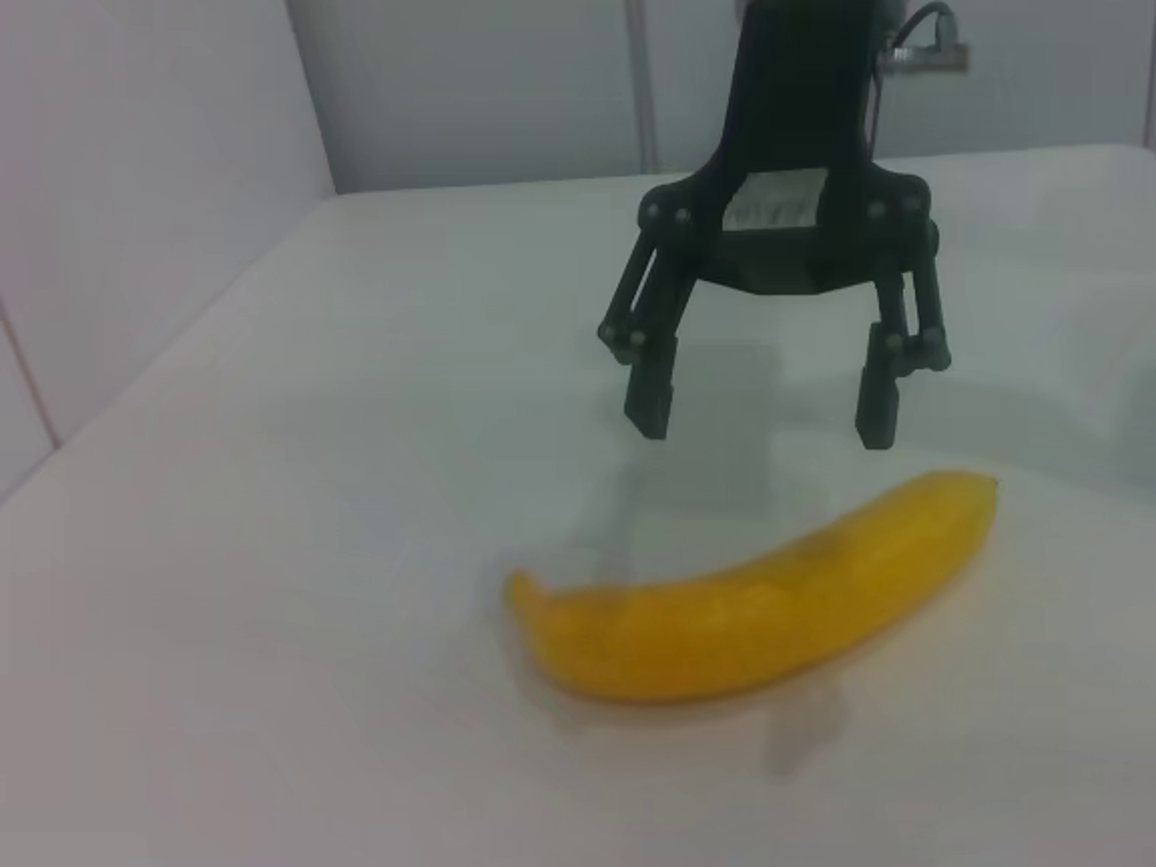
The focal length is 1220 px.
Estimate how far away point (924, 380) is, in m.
0.566
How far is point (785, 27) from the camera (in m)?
0.403
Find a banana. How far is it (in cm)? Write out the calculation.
Pixel: (743, 611)
Edges: (532, 656), (979, 548)
Size in pixels = √((979 - 532)² + (656 - 548)²) = 460 px
Real size ≈ 16.3 cm
Distance = focal length × real size / size in pixels = 1220 × 16.3 / 460 = 43.2 cm
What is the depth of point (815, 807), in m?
0.359
